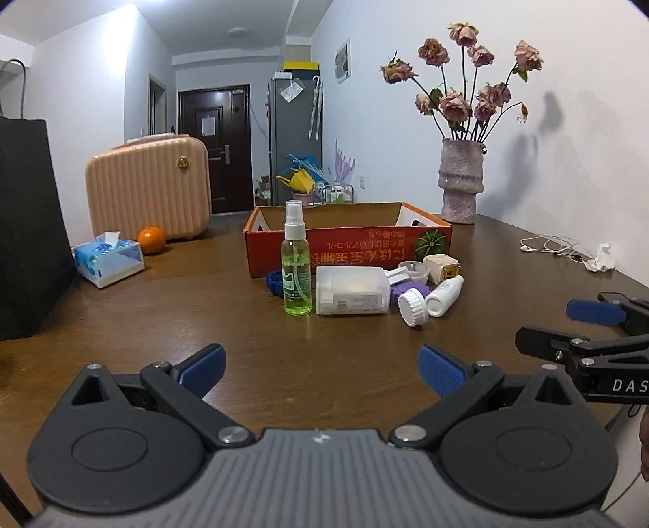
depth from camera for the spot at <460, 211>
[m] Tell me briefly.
I'd estimate 0.774 m.
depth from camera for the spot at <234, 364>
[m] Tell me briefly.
I'd estimate 0.260 m.
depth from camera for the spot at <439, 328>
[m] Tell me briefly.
I'd estimate 0.311 m.
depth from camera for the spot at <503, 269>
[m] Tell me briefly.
I'd estimate 0.469 m.
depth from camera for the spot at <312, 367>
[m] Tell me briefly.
I'd estimate 0.259 m.
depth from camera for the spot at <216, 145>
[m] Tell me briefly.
I'd estimate 4.298 m.
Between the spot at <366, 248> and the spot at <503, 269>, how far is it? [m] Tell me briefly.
0.256 m
